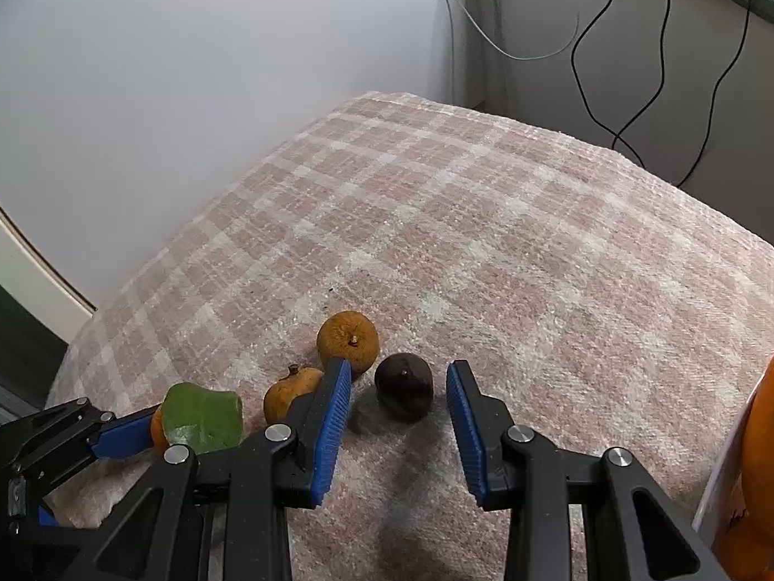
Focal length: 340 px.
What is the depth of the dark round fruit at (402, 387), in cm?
12.1
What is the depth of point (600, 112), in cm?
37.1
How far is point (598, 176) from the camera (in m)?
0.180
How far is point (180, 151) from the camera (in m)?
0.224
